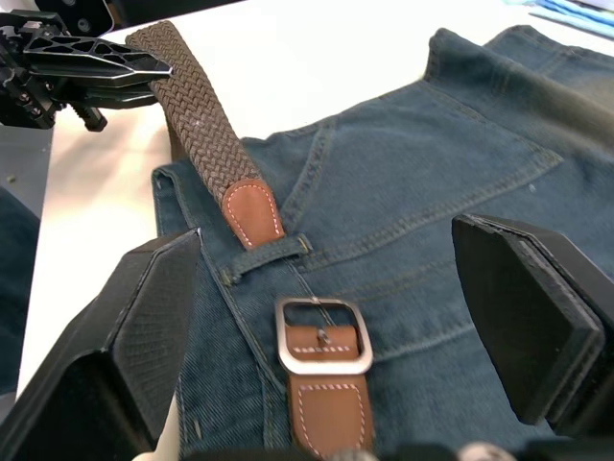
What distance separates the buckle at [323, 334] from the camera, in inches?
6.7 inches
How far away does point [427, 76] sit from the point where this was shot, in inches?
13.6 inches
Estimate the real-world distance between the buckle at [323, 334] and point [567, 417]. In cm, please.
11.5 centimetres
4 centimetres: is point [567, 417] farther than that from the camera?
Yes
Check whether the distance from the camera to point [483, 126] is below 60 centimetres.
Yes
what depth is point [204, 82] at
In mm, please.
246 millimetres
